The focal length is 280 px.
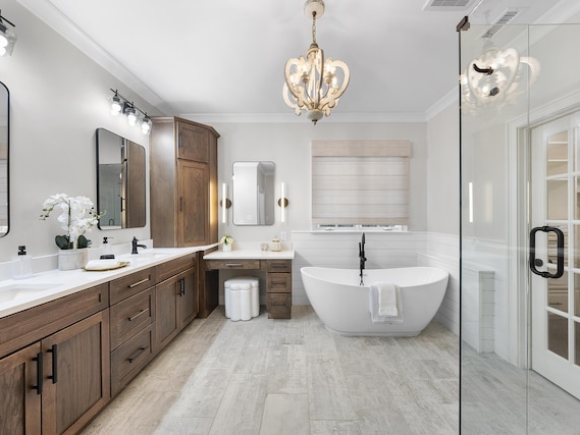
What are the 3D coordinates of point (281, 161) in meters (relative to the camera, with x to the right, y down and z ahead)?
(-0.12, -0.79, 3.93)

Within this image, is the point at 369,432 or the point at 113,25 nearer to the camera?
the point at 369,432

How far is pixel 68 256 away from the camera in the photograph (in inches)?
77.3

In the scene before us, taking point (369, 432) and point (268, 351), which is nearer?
point (369, 432)

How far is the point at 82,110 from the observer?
2309 mm

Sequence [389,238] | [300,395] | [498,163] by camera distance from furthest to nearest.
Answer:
[389,238] → [300,395] → [498,163]

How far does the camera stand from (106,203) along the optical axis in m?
2.58

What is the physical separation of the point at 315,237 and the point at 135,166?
93.4 inches

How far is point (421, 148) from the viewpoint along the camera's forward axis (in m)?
3.90

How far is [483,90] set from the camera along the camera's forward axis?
156cm

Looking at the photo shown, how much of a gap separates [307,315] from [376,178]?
2.06 metres

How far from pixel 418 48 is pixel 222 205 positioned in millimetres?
2867

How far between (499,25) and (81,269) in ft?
9.94

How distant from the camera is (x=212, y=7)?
190 centimetres

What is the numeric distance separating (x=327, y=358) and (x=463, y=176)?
1843 mm

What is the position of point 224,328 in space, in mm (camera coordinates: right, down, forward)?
(-729, 1242, 3102)

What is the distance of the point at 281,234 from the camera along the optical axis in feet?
12.9

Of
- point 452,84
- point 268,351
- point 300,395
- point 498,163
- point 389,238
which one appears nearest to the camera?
point 498,163

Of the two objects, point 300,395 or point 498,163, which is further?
point 300,395

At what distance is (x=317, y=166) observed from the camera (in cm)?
387

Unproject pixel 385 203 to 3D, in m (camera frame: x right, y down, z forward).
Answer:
(1.34, -0.20, 3.87)

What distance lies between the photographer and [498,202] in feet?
5.09

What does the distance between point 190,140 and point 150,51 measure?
111 centimetres
